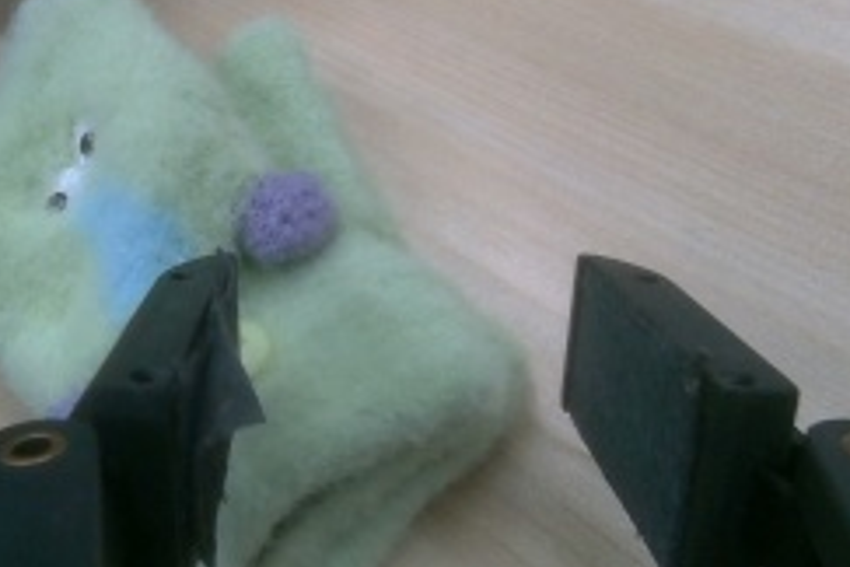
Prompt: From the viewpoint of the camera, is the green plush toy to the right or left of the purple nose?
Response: left

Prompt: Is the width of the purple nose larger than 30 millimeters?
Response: no

